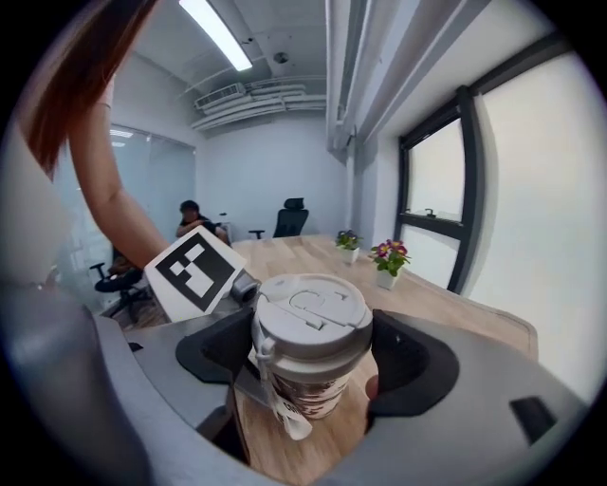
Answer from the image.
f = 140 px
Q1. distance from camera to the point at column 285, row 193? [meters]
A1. 2.56

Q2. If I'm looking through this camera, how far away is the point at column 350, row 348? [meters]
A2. 0.06

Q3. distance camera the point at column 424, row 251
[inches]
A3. 42

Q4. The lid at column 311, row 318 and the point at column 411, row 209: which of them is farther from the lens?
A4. point at column 411, row 209

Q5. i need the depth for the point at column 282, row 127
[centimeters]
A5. 227

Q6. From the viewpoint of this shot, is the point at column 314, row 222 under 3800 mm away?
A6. Yes.

